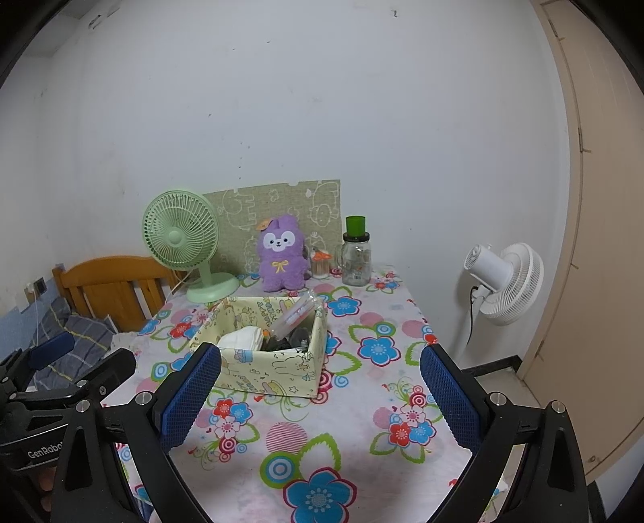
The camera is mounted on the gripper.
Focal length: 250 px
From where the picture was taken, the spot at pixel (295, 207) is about 72.9 centimetres away.
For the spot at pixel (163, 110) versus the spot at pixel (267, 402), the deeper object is the spot at pixel (163, 110).
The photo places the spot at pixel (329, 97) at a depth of 58.7 centimetres.
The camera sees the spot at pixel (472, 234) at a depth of 76.1 centimetres.
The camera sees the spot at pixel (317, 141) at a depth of 64.6 centimetres.
